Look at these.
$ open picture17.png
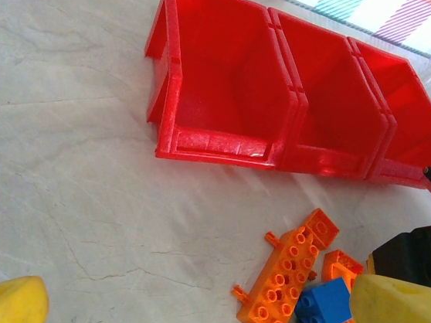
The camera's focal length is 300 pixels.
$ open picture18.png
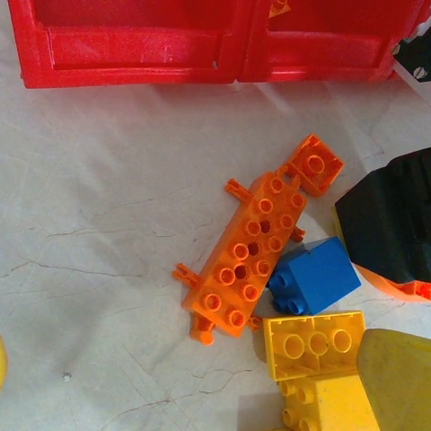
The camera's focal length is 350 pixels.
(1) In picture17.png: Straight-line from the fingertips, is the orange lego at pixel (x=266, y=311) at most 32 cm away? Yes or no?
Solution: Yes.
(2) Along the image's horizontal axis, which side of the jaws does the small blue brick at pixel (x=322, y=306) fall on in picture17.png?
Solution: right
